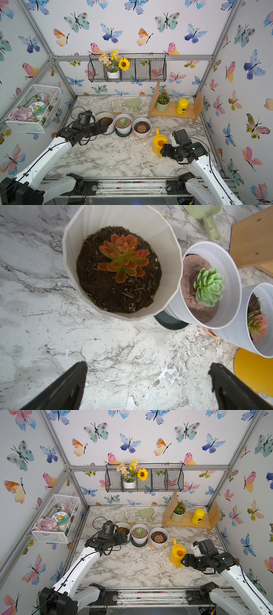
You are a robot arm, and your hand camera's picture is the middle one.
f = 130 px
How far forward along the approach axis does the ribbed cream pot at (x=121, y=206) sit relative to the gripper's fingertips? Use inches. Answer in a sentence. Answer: The approach-axis offset between the TCP and the ribbed cream pot at (x=121, y=206) is 5.3 in.
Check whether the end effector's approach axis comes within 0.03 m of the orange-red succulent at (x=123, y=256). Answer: no
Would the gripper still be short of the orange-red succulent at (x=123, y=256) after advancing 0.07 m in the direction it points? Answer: yes
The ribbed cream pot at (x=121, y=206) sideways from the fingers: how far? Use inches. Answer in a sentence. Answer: The horizontal offset in the image from the tool tip to the ribbed cream pot at (x=121, y=206) is 1.4 in left.
